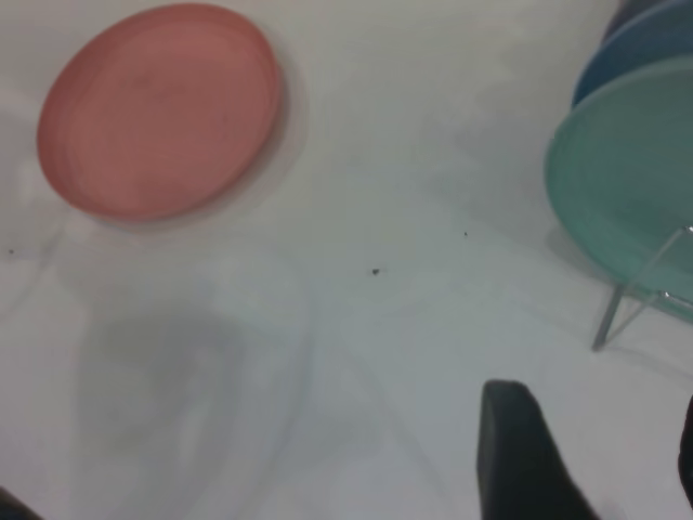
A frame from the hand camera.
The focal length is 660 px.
From this vantage point, how far off is the plate located at (159, 113) (inches)? Say it as you would aloud. Answer: Twenty-one inches.
I'm about to grab the plate located at (159, 113). How wide is it (inches)? Say it as you would aloud. Answer: Eight inches.
